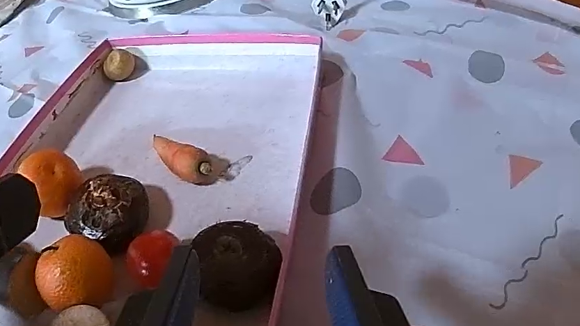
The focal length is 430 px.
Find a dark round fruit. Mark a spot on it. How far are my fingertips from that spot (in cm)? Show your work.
Where the fingertips would meet: pixel (263, 260), depth ≈ 12.9 cm
Dark round fruit: pixel (236, 264), depth ≈ 17.9 cm
Ahead = object depth - fingertip depth = 17.9 - 12.9 = 5.0 cm
Right of the fingertips ≈ -1.1 cm
Down from the fingertips ≈ 1.6 cm
Total distance = √(ahead² + right² + down²) = √(5.0² + (-1.1)² + 1.6²) = 5.4 cm
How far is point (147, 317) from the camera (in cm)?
8.4
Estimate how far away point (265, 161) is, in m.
0.258
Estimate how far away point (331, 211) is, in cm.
21.8
